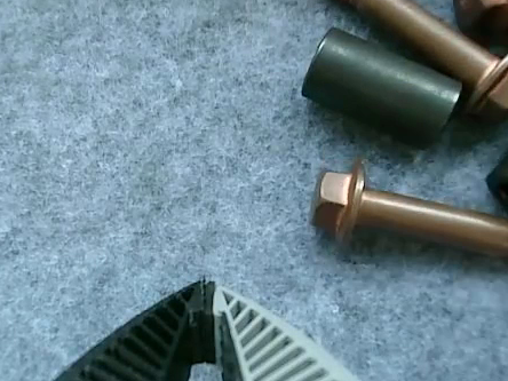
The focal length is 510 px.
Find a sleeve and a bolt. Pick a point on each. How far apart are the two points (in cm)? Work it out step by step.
Sleeve: at (382, 86), depth: about 15.7 cm
Bolt: at (417, 217), depth: about 15.9 cm
Offset across the image: about 4.1 cm
Depth offset = 15.9 - 15.7 = 0.2 cm
Straight-line distance = sqrt(offset across the image^2 + depth offset^2) = sqrt(4.1^2 + 0.2^2) = 4.1 cm
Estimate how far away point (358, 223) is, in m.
0.163
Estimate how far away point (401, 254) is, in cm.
16.9
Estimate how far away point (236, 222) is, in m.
0.177
